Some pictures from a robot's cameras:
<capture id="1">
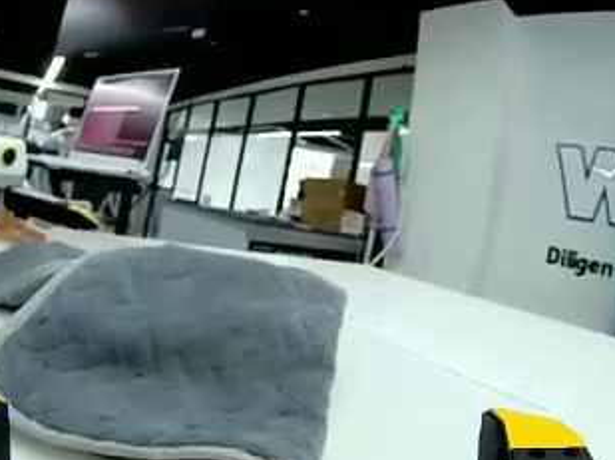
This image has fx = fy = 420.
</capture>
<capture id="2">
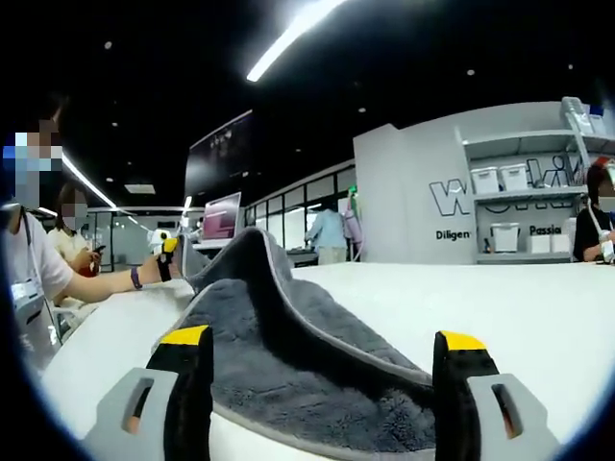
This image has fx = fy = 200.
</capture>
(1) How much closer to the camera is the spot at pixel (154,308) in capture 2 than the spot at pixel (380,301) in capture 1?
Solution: 0.38 m
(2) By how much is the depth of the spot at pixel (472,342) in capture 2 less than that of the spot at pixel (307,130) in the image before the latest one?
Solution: 4.68 m
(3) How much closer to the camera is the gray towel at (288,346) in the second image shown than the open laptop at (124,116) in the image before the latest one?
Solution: 0.74 m
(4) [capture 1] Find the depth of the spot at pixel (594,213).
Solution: 2.12 m
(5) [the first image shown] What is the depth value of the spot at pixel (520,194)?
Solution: 2.46 m
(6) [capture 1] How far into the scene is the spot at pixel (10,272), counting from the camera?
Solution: 0.29 m
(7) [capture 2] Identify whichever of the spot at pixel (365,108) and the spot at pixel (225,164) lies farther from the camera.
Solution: the spot at pixel (365,108)
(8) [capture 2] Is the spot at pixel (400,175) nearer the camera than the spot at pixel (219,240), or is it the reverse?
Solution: the spot at pixel (219,240)
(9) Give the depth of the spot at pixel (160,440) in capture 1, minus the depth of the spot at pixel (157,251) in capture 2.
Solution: -0.28 m
